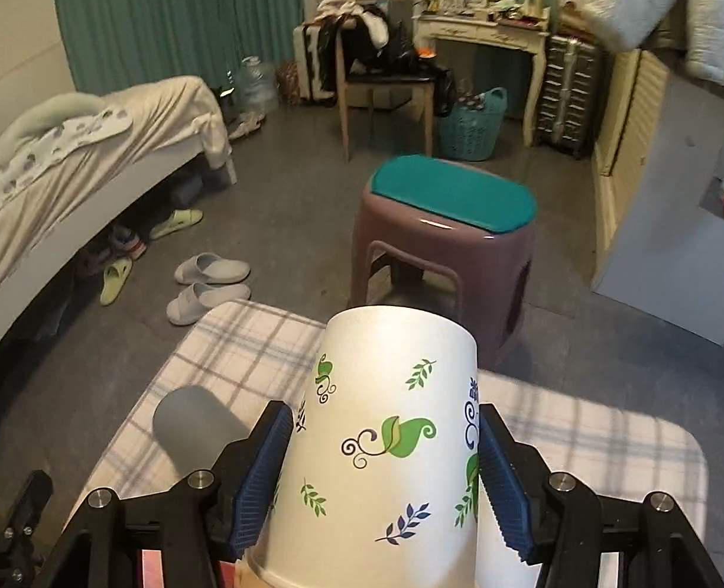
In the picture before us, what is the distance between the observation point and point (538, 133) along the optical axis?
1.806 m

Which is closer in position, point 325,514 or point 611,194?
point 325,514

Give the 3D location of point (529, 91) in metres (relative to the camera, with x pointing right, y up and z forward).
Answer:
(0.910, 1.150, 1.652)

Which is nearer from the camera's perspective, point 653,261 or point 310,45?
point 653,261

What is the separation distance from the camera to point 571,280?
110.6cm

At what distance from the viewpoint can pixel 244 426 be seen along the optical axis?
0.845 feet

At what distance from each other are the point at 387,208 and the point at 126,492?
22.50 inches

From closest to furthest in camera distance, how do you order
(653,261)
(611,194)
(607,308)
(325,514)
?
1. (325,514)
2. (653,261)
3. (607,308)
4. (611,194)

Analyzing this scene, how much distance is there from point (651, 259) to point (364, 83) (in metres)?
1.350

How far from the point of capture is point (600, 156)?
1.552 metres

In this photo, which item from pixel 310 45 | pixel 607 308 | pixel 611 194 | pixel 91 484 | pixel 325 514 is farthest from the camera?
pixel 310 45

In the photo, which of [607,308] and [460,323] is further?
[607,308]

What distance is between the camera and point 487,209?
23.31 inches

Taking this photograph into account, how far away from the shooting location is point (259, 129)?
7.405 feet

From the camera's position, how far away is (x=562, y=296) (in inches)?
41.77

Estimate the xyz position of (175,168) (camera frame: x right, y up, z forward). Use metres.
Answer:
(-0.805, 0.549, 1.362)

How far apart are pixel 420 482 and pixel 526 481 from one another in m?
0.025

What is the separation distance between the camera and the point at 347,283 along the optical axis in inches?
45.62

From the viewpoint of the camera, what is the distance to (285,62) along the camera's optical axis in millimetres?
2544

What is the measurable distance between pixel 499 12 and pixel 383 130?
103.3 cm

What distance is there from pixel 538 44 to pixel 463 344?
208.4 centimetres

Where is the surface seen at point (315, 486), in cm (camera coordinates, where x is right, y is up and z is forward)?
(-1.2, -4.6, 7.8)
